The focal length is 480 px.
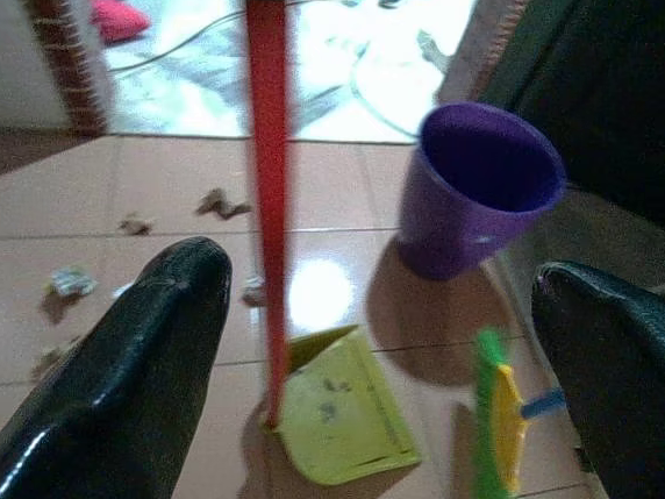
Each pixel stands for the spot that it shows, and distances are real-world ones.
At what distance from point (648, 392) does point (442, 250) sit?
0.840m

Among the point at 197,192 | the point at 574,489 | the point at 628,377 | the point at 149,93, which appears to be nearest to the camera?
the point at 628,377

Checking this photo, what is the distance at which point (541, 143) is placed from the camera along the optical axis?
86.6cm

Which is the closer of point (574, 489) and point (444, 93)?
point (574, 489)

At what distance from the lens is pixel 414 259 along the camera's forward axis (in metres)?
0.969

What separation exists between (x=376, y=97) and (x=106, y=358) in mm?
1287

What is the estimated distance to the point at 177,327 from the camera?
0.072 m

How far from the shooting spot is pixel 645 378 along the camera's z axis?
6.5cm

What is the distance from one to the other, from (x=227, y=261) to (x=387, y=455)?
0.796 m

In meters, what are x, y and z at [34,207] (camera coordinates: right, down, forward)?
(-0.576, -0.081, 0.935)

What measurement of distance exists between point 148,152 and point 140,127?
0.251 feet

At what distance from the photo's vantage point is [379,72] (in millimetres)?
1323

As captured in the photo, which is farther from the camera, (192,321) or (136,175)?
(136,175)

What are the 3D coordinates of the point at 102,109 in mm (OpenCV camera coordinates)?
(-494, -301, 1035)

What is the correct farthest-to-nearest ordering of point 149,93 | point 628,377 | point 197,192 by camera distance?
point 149,93 → point 197,192 → point 628,377

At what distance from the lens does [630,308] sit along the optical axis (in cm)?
7.1

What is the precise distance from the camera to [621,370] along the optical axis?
7.1 cm

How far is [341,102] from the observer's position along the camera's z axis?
1.235 meters

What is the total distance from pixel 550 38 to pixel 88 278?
108.3 centimetres

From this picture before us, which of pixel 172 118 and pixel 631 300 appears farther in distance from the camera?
pixel 172 118

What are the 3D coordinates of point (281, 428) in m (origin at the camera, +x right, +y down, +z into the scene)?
(-0.074, 0.264, 0.705)

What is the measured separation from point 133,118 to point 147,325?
1155 millimetres

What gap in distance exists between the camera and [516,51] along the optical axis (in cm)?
106.8
